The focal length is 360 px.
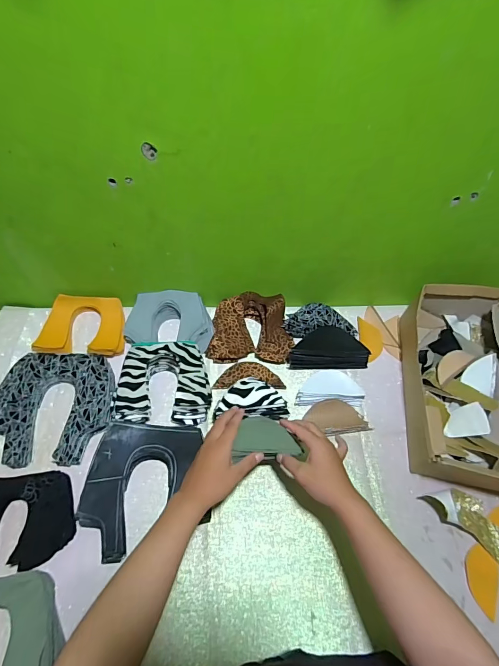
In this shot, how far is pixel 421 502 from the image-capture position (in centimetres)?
57.0

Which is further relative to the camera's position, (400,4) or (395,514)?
(395,514)

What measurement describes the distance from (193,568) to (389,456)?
350 mm

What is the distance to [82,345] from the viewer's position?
71.6 cm

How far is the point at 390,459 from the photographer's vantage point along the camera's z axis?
60.6 cm

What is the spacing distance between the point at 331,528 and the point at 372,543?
0.153m

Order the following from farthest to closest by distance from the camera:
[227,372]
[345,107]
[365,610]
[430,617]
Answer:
[227,372] > [365,610] > [345,107] > [430,617]

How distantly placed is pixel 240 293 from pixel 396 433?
0.385 m

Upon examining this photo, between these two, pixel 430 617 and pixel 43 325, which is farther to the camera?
pixel 43 325

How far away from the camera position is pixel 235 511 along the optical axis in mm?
559

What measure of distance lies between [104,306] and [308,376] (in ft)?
1.387

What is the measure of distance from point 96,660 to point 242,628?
24.7 cm

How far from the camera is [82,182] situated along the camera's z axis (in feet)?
1.699

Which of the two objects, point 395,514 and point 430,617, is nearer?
point 430,617

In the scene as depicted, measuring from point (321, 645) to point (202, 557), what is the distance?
0.619ft

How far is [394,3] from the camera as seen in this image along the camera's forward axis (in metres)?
0.355

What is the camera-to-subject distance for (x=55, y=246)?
0.621 m

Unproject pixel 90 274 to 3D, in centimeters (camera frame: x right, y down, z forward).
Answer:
(-29.7, -11.0, 68.2)

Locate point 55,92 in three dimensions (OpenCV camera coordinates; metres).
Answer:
(-0.224, -0.276, 0.419)

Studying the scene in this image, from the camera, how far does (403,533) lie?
0.553 metres

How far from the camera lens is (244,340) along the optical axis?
70.3cm

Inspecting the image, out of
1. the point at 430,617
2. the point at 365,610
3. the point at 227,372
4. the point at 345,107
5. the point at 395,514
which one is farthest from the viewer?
the point at 227,372

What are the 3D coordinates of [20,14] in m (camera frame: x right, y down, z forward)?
(-0.223, -0.311, 0.356)
